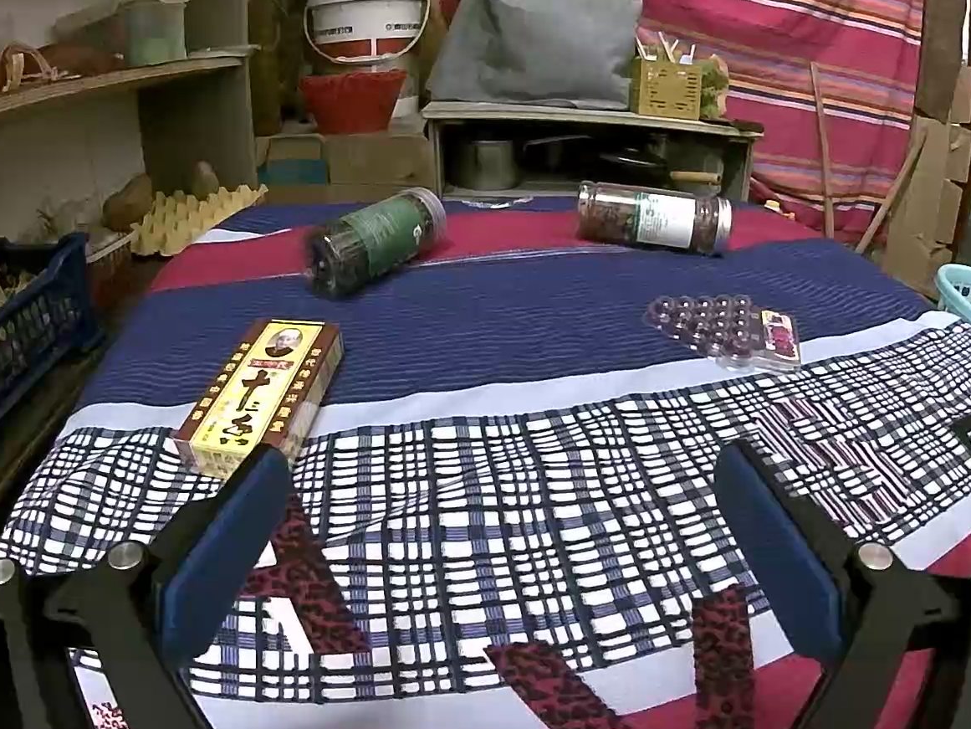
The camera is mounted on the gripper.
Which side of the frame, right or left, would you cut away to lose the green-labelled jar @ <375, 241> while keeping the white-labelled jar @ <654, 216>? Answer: left
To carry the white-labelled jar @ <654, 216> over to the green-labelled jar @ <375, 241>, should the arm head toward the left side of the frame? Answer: yes
